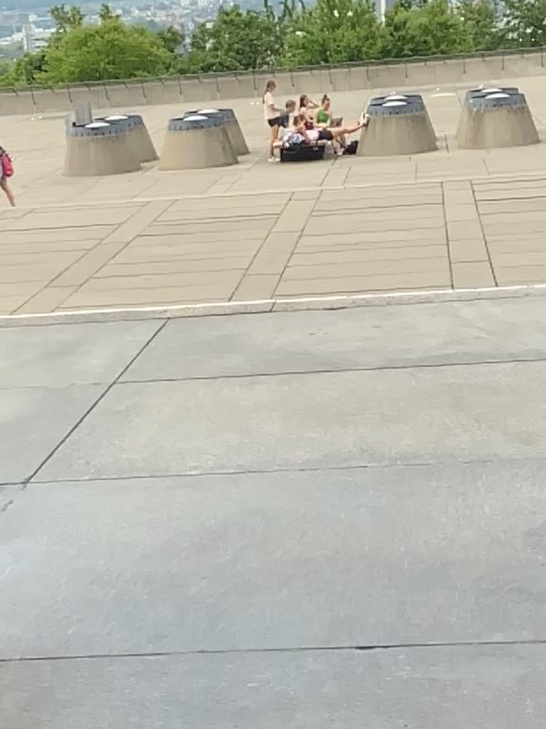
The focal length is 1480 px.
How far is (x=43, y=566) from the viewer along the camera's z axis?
3.98m

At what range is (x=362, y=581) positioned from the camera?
3.76m

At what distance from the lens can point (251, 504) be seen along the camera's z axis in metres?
4.44

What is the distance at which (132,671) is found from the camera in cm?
330
